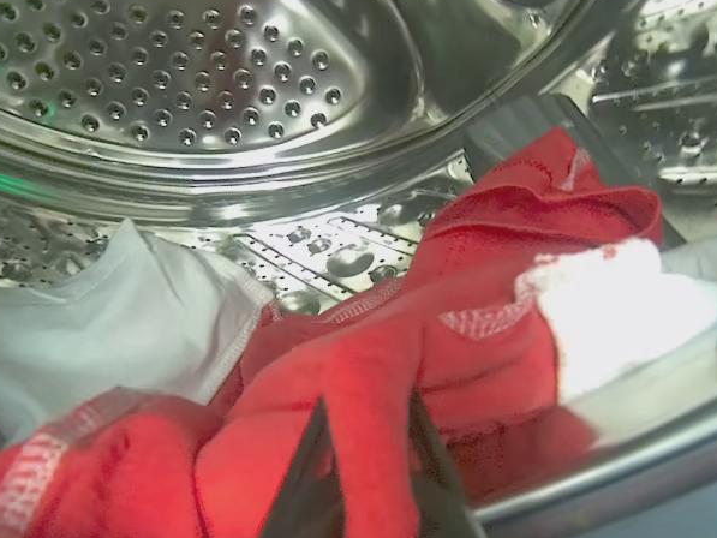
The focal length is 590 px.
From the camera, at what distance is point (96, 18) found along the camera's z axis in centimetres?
32.6

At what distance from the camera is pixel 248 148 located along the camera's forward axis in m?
0.387

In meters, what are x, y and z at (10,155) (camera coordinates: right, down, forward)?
(-0.207, -0.067, 0.359)

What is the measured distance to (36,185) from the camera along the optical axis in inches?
14.30

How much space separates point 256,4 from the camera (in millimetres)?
331

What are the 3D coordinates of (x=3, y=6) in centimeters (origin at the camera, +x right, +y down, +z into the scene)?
(-18.3, -13.5, 31.8)

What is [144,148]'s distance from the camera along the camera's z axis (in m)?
0.379

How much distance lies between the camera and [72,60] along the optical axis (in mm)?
341

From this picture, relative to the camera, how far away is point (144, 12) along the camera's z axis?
1.081 feet

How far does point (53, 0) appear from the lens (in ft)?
1.039

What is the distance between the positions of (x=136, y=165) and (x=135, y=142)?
0.015 m

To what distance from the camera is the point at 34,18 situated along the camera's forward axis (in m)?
0.322

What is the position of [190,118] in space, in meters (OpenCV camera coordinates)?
(-0.101, -0.090, 0.370)
